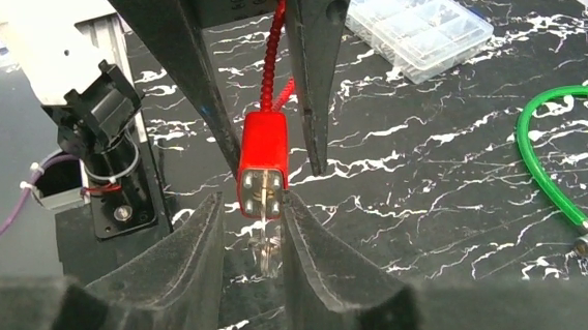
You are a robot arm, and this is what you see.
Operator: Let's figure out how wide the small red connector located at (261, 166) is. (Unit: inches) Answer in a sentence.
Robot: Edge to edge, the small red connector located at (261, 166) spans 0.7 inches.
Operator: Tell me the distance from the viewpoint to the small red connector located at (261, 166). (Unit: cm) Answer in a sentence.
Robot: Relative to the camera, the small red connector located at (261, 166) sits at a depth of 16.3 centimeters.
